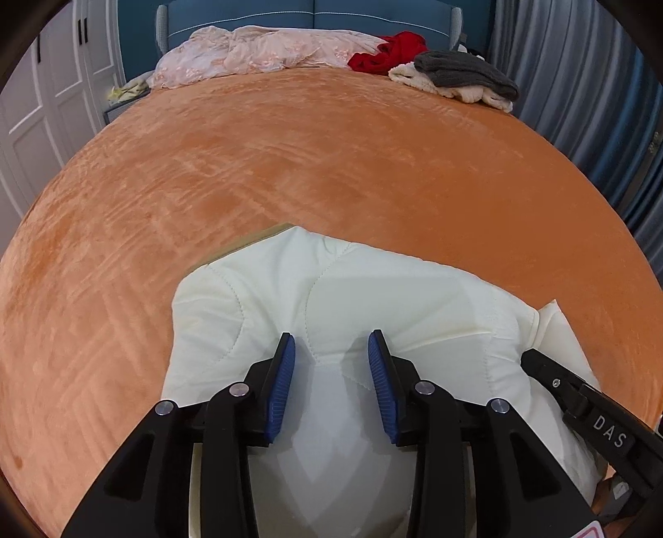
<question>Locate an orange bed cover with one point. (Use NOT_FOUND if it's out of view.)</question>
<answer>(x=290, y=157)</answer>
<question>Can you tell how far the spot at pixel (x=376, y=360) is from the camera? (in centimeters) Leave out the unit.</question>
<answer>10.2</answer>
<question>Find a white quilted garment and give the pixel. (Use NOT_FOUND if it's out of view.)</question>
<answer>(x=315, y=298)</answer>
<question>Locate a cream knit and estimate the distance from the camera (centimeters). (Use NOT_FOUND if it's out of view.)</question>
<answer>(x=419, y=79), 68.9 centimetres</answer>
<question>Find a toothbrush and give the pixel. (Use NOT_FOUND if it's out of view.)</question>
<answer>NOT_FOUND</answer>
